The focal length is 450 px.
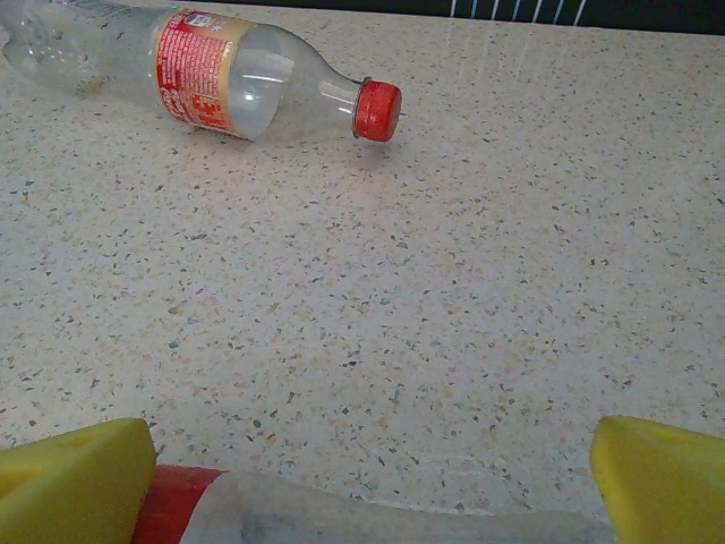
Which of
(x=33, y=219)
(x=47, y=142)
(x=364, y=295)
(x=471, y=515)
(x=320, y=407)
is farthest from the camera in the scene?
(x=47, y=142)

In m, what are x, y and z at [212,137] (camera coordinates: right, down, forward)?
(-0.094, -0.086, 0.272)

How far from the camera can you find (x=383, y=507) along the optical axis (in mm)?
146

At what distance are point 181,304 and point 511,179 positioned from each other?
7.42 inches

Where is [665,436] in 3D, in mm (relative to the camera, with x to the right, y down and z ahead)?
(54, 29, 79)

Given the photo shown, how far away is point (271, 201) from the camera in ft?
0.782

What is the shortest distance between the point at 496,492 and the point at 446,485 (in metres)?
0.017

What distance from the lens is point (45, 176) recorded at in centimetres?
24.6

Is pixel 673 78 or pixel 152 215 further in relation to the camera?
pixel 673 78

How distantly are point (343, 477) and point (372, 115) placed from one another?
171 mm

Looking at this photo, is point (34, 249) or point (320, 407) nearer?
point (320, 407)

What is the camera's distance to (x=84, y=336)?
184 mm

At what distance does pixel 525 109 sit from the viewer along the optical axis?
30.2 cm

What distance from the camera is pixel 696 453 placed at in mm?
72

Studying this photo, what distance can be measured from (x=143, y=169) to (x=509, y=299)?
0.211 metres

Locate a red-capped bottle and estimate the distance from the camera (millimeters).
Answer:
[374, 524], 138 millimeters

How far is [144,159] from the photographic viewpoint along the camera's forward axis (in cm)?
25.7

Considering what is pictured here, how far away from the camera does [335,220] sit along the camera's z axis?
23.1cm
